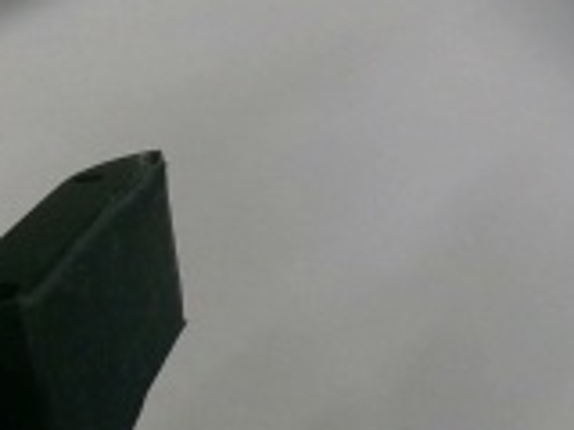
Can you see whether pixel (507, 41) or pixel (163, 259) is farther from the camera? pixel (507, 41)
I'd like the distance from the camera to pixel (310, 37). Answer in centimetres. 20.6 centimetres
what is distance between pixel (260, 206) and pixel (206, 266)
Answer in centimetres. 1.9 centimetres
If you measured straight from pixel (507, 41) to pixel (310, 37) with a ruler, what would you get in centimetres? 5.2 centimetres
How much distance separates the camera from pixel (482, 184) in centimetres? 18.2 centimetres
What depth would a depth sensor at the camera report for pixel (489, 184) in centimetres? 18.2 centimetres
Pixel (206, 266) — depth in centimetres? 17.7 centimetres
the depth at pixel (260, 206) in centimetres? 18.3 centimetres
